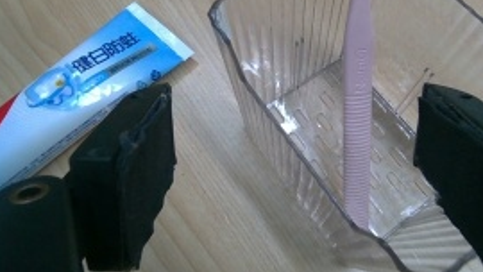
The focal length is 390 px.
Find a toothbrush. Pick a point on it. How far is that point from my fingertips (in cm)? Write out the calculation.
Where the fingertips would meet: at (293, 109), depth ≈ 11.2 cm
Toothbrush: at (358, 47), depth ≈ 15.9 cm
Ahead = object depth - fingertip depth = 15.9 - 11.2 = 4.7 cm
Right of the fingertips ≈ 3.1 cm
Down from the fingertips ≈ -2.3 cm
Distance = √(ahead² + right² + down²) = √(4.7² + 3.1² + (-2.3)²) = 6.1 cm
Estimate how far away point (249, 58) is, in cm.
18.1
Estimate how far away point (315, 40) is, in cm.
20.5
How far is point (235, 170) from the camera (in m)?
0.218
